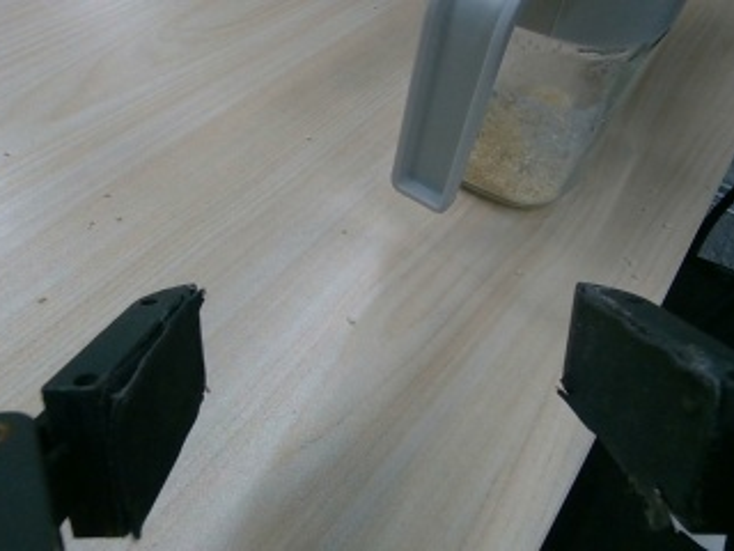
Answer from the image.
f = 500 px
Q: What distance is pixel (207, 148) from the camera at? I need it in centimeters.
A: Roughly 20.7 cm.
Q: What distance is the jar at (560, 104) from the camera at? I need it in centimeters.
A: Roughly 16.1 cm.
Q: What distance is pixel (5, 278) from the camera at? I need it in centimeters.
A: Roughly 16.3 cm.
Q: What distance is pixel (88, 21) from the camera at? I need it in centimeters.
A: Roughly 25.5 cm.
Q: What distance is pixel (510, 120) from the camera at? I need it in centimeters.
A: Roughly 17.0 cm.
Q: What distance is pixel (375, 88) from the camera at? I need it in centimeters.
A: Roughly 24.0 cm.
